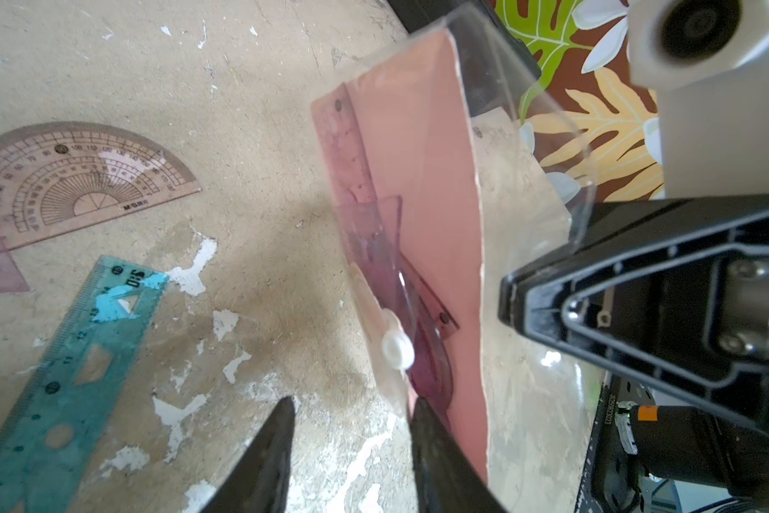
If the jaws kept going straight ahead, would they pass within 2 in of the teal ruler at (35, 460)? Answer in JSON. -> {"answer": false}
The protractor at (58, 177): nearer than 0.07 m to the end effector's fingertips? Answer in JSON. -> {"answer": false}
